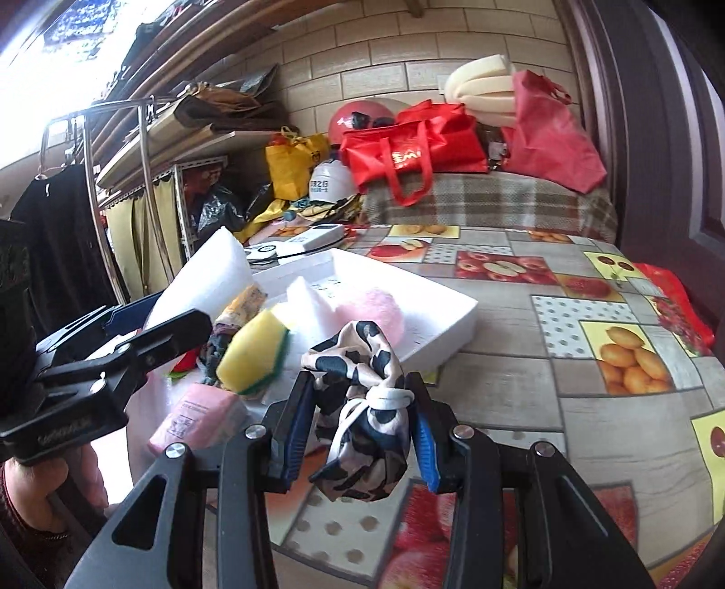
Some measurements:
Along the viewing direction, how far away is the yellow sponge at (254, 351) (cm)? 18.1 centimetres.
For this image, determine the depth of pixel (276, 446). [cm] 7.4 centimetres.
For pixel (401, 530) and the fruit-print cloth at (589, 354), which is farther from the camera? The fruit-print cloth at (589, 354).
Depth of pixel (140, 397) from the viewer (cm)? 18.8 centimetres.
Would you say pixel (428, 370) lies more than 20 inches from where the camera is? No.
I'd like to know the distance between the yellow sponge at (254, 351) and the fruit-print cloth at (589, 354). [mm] 302 millimetres.
